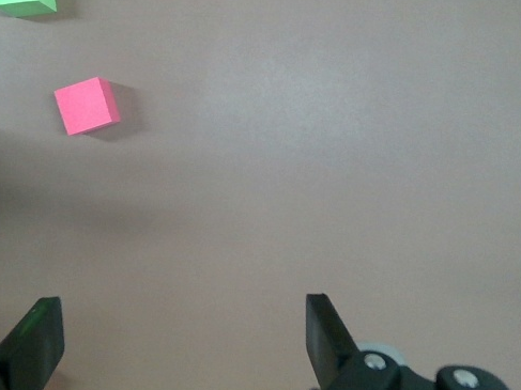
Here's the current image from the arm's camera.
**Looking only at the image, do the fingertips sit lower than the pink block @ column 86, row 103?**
Yes

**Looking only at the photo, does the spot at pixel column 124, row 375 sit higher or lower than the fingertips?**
Lower

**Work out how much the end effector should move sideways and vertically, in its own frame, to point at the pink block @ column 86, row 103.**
Left: 14.8 cm, up: 7.7 cm

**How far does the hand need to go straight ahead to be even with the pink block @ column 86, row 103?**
37.7 cm

